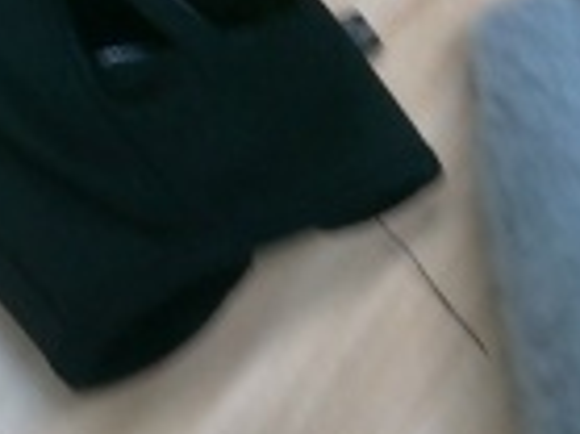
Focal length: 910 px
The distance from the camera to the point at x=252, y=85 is 18.6 centimeters.
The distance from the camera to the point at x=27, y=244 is 15.1 centimeters.
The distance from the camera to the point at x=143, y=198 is 16.2 centimeters.
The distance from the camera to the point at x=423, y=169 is 18.2 centimeters.
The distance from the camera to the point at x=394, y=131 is 18.5 centimeters.
